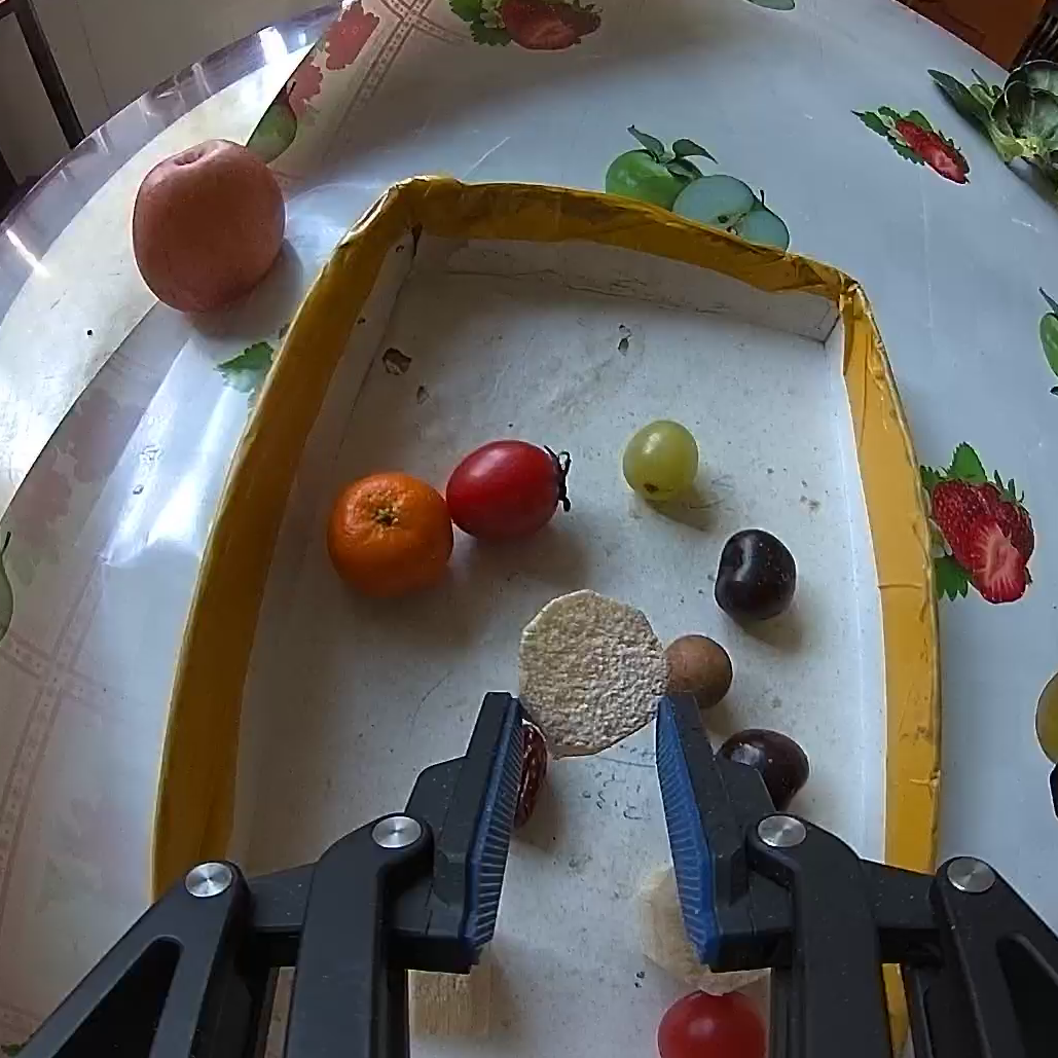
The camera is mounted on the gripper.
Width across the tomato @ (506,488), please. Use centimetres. About 3.4 cm.
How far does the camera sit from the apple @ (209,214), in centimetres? That's 18.6 cm.
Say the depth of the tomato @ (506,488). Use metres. About 0.176 m from the camera.
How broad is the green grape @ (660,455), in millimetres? Probably around 23 mm.
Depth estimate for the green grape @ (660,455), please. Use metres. 0.193 m from the camera.
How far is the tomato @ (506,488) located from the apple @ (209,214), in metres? Approximately 0.165 m.
